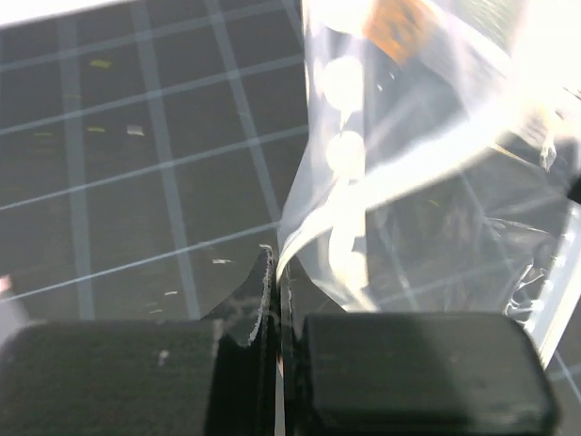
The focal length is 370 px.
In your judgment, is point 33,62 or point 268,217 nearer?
point 268,217

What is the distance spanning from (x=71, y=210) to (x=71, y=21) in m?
0.30

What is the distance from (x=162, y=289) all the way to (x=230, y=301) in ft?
0.99

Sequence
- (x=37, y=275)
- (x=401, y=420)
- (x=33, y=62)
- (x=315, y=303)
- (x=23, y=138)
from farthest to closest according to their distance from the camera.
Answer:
(x=33, y=62) → (x=23, y=138) → (x=37, y=275) → (x=315, y=303) → (x=401, y=420)

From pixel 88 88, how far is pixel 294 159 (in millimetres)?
287

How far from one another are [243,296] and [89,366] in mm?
66

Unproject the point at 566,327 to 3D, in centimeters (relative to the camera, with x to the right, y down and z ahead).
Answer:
(26.2, 10.4, 34.9)

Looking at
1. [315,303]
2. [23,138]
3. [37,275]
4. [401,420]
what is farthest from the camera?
[23,138]

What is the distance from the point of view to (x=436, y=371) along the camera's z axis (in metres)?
0.03

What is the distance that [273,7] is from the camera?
52.0 centimetres

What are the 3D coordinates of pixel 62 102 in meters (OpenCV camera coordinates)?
(-0.290, -0.147, 0.462)

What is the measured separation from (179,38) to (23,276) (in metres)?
0.35

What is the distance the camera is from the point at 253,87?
465 mm

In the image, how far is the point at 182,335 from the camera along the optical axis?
1.32 inches

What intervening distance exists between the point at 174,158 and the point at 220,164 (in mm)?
56

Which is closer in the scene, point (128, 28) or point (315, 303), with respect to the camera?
point (315, 303)

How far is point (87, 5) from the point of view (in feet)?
1.74

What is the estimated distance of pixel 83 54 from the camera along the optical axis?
1.620 feet

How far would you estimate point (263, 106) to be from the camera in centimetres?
45.3

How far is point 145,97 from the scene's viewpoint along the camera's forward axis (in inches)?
18.21

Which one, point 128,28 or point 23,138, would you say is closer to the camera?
point 23,138

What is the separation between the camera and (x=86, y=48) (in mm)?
498

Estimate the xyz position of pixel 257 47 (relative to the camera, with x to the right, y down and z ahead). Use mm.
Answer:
(-45, -229, 492)
